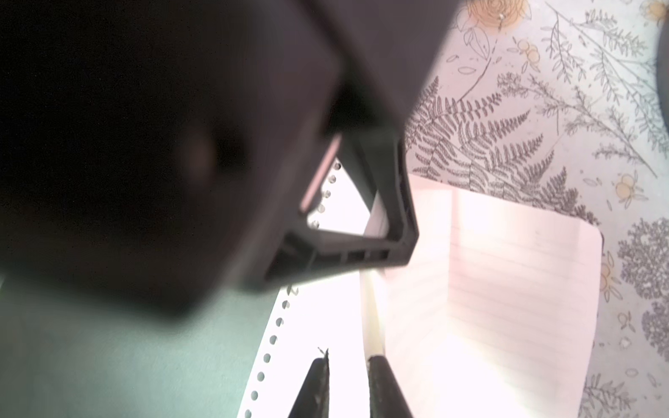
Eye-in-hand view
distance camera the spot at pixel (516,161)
0.19 meters

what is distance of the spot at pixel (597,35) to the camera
0.20 meters

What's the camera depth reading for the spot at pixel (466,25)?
0.20 meters

